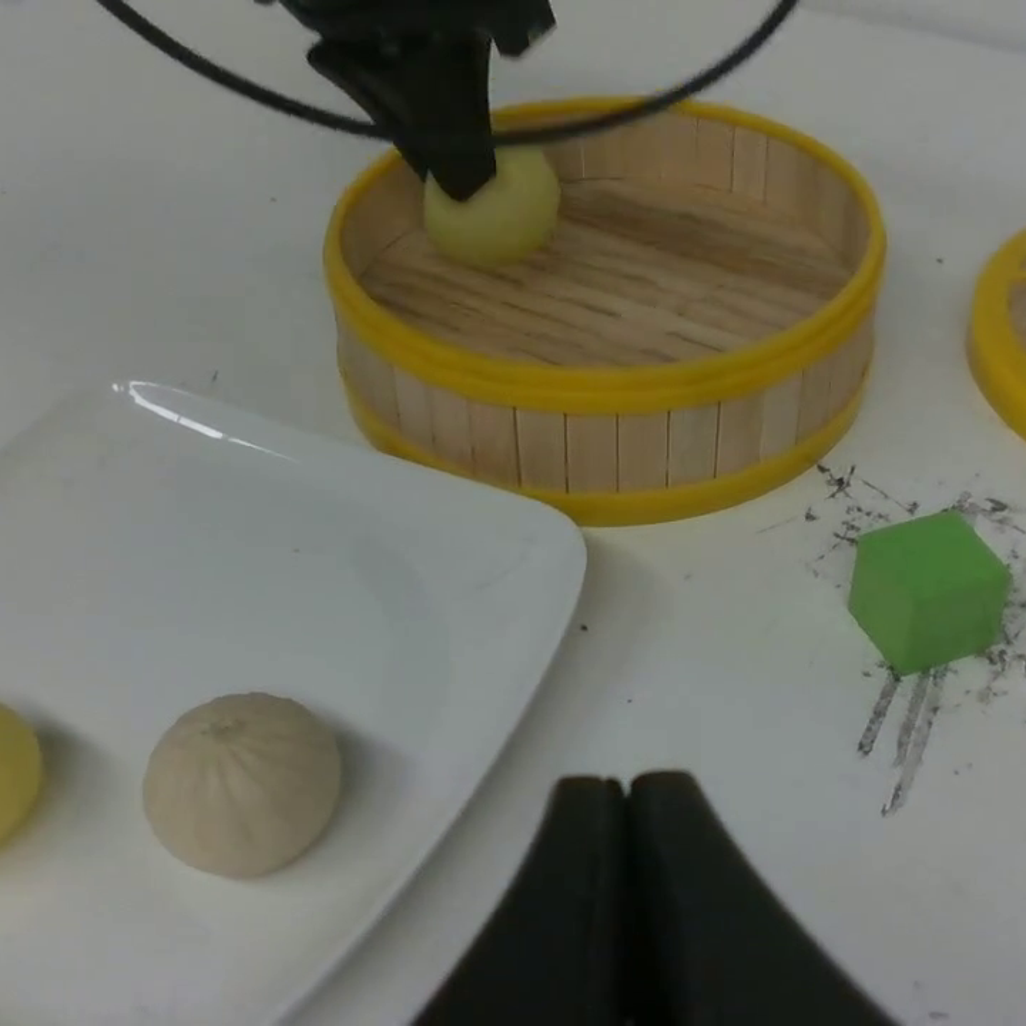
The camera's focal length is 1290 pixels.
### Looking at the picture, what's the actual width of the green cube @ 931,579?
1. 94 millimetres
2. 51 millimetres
2

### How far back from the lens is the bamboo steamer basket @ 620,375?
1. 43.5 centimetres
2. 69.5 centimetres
1

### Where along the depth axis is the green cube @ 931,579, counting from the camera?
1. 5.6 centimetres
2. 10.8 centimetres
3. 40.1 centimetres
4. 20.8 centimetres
3

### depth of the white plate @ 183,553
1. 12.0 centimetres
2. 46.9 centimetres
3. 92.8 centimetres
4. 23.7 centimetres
2

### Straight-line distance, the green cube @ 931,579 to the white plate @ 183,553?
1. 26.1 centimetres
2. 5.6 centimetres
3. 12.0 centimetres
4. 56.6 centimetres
1

